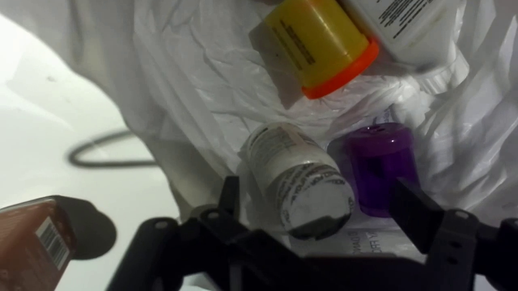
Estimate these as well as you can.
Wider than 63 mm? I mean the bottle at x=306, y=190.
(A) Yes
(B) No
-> B
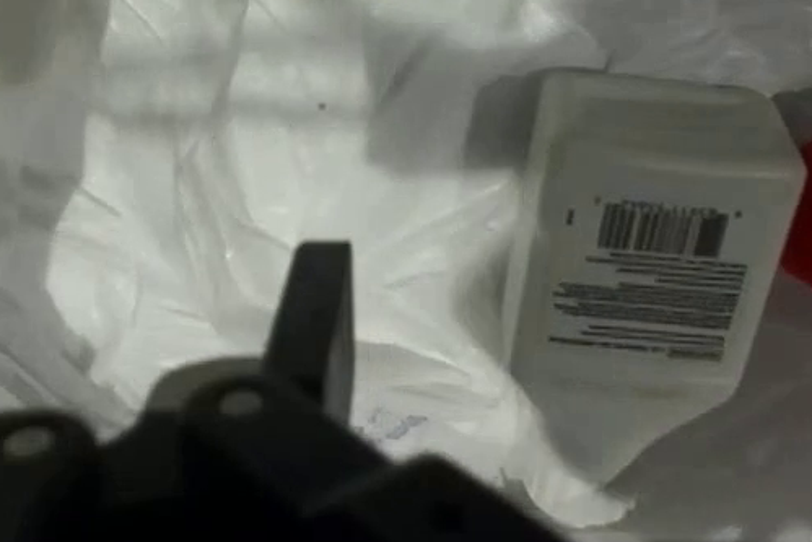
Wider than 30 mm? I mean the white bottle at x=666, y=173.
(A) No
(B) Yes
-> B
